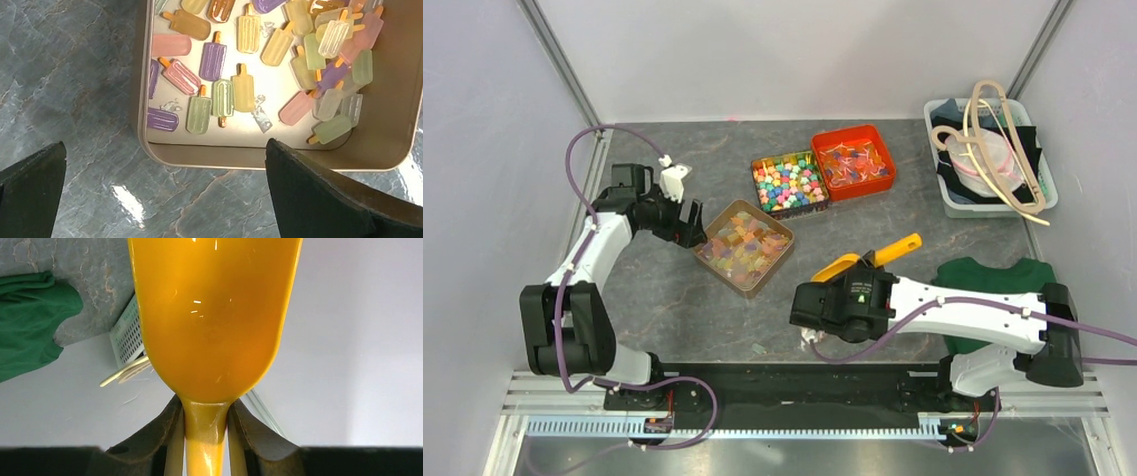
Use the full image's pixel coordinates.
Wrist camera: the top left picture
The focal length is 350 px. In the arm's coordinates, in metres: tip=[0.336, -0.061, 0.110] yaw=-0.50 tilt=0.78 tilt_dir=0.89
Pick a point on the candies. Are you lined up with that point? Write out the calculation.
Candies: pixel (261, 25)
Where the gripper would land if lowered straight down: (152, 131)
Gap right in the image ≈ 0.087 m
Gap up in the image ≈ 0.064 m
Image right, in the arm's axes = (cos(yaw), sin(yaw)) = (cos(-0.50), sin(-0.50)) = (0.878, -0.479)
Image up, in the arm's axes = (-sin(yaw), cos(yaw)) = (0.479, 0.878)
Move = gap right * image right + gap up * image up = 0.087 * (0.878, -0.479) + 0.064 * (0.479, 0.878) = (0.107, 0.015) m
New position = tip + move = (0.336, -0.061) + (0.107, 0.015) = (0.443, -0.046) m
Length of the move = sqrt(0.107^2 + 0.015^2) = 0.108 m
Lined up (within 0.02 m)? 0.108 >= 0.02, so no
